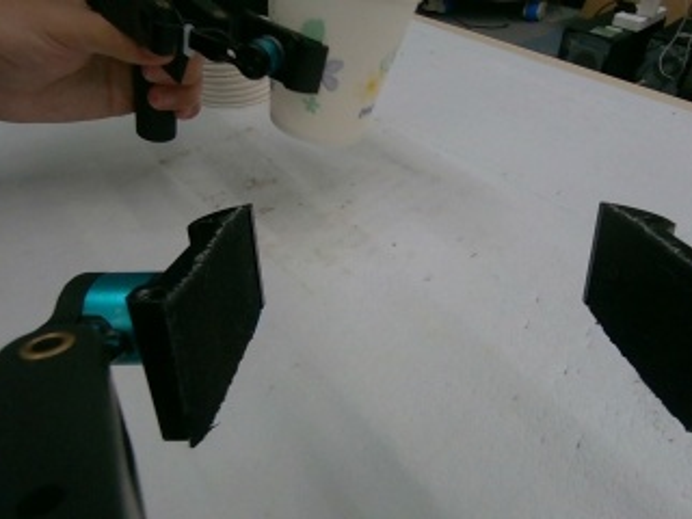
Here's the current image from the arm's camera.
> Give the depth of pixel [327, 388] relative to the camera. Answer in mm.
198 mm.
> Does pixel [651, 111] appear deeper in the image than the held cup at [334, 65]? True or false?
True.
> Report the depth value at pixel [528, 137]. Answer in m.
0.348 m.
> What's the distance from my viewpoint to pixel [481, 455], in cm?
17.3 cm.
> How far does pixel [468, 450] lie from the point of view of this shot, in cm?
17.4 cm.
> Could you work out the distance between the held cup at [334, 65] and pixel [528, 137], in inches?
7.4 in.
